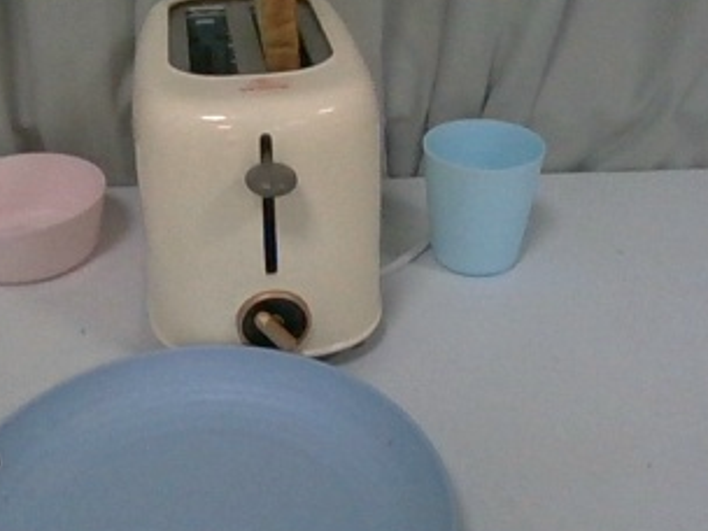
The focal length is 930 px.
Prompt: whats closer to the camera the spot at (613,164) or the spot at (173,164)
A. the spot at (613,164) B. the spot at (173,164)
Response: B. the spot at (173,164)

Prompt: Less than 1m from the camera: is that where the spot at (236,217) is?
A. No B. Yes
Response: B. Yes

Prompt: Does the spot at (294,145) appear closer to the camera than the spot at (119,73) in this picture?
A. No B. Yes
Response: B. Yes

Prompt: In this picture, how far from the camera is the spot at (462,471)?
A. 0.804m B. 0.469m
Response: B. 0.469m

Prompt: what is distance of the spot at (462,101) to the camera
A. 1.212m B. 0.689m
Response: B. 0.689m

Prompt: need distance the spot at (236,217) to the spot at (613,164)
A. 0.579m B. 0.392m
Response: B. 0.392m

